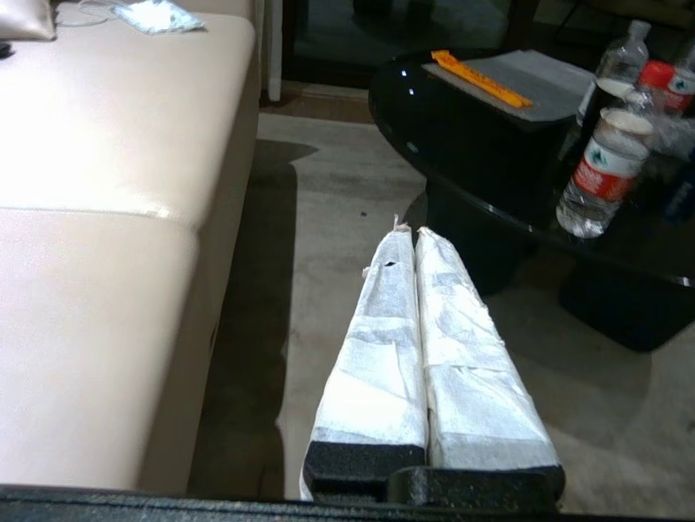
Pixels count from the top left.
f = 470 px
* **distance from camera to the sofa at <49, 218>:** 51cm
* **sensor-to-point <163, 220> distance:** 55cm
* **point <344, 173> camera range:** 148cm
